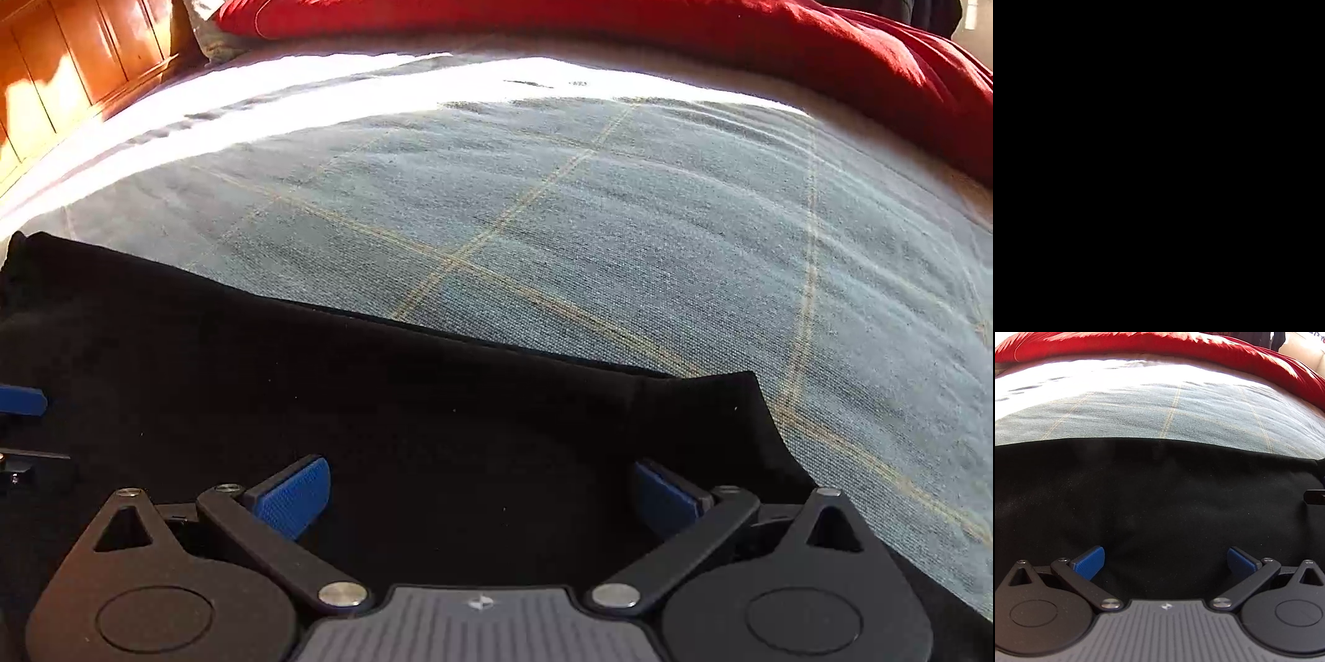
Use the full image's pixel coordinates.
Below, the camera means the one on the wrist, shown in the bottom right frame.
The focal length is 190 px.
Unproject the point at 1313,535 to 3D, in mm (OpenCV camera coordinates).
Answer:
(180, 43, 166)

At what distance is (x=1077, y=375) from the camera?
0.370 meters

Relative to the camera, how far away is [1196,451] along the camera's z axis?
20.2 cm

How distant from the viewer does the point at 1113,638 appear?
0.044 meters

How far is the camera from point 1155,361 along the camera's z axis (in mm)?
477

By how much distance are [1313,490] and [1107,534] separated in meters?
0.233

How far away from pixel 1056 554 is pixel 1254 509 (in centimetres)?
19.1

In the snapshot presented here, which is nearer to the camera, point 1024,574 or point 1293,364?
point 1024,574

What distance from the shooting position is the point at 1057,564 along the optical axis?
8.8 cm

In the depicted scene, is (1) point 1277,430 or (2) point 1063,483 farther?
(1) point 1277,430

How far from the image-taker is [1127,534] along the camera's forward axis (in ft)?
0.496

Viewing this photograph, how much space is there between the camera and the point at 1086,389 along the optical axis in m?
0.315

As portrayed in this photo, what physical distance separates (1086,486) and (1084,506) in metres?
0.021

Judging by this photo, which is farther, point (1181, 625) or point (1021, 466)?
point (1021, 466)

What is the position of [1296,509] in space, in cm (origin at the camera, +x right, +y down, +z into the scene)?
(16.3, 1.3, 18.5)

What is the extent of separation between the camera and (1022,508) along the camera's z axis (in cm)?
15.0
